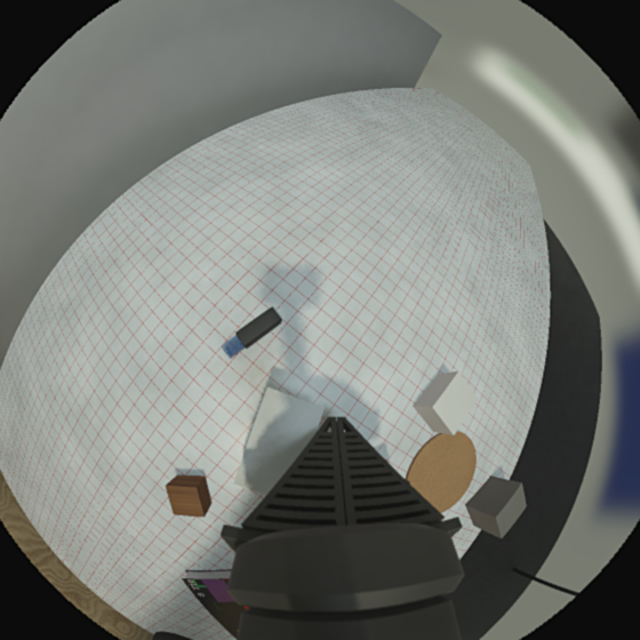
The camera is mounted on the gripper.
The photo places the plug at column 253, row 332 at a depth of 17.3 cm.
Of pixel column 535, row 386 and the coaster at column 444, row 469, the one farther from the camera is pixel column 535, row 386.
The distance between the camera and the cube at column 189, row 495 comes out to 11.6 cm.
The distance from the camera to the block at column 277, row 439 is 12.3 cm.
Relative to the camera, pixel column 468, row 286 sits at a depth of 25.2 cm.
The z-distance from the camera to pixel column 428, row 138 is 37.0 cm.
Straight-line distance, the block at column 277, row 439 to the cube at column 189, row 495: 8.9 cm.
